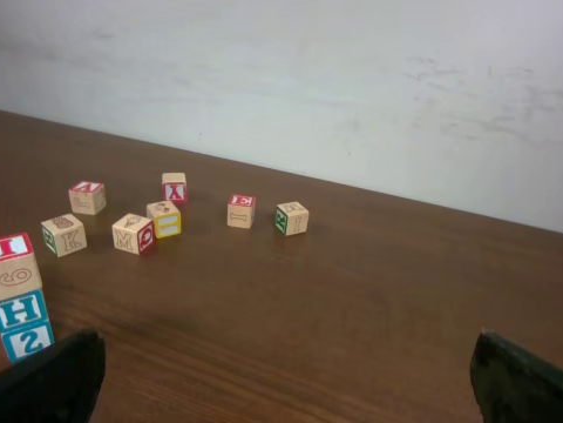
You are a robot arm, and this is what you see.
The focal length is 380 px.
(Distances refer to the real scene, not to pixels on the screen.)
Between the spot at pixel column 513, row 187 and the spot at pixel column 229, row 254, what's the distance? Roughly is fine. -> About 44 cm
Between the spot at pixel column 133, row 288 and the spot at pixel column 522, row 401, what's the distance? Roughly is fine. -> About 35 cm
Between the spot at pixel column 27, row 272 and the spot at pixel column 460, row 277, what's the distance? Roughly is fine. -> About 42 cm
